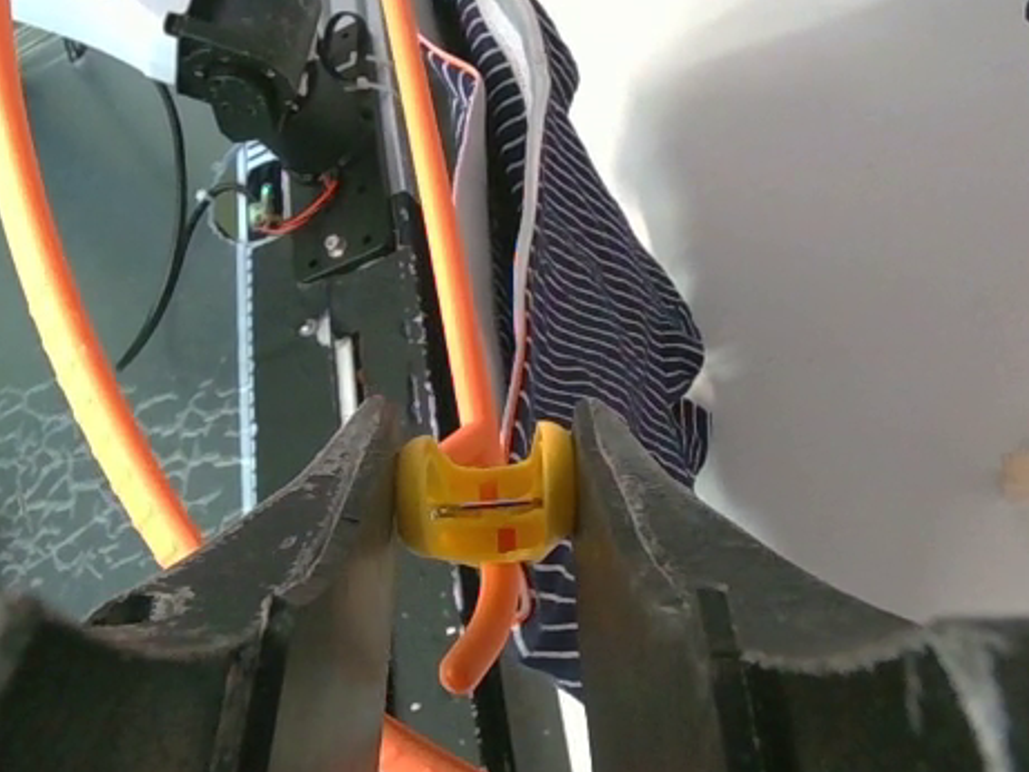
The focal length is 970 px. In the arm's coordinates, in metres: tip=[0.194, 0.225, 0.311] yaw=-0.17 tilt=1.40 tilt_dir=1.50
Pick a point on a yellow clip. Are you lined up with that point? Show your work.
Yellow clip: at (481, 512)
Spot straight below the gripper: (838, 659)
Error right in the picture ≈ 0.008 m (measured in the arm's xy plane; from this camera angle, the point appears left of the landing spot)
Error up in the picture ≈ -0.020 m (measured in the arm's xy plane; from this camera angle, the point appears above the landing spot)
Picture right, in the arm's axes = (cos(yaw), sin(yaw)) = (cos(-0.17), sin(-0.17)) = (0.986, -0.169)
Picture up, in the arm's axes = (-sin(yaw), cos(yaw)) = (0.169, 0.986)
Move = error right × picture right + error up × picture up = 0.008 × (0.986, -0.169) + (-0.020) × (0.169, 0.986) = (0.005, -0.021) m
New position = tip + move = (0.194, 0.225) + (0.005, -0.021) = (0.199, 0.204) m
Length of the move = √(0.005² + (-0.021)²) = 0.022 m
Lined up (within 0.02 m)? 0.022 ≥ 0.02, so no
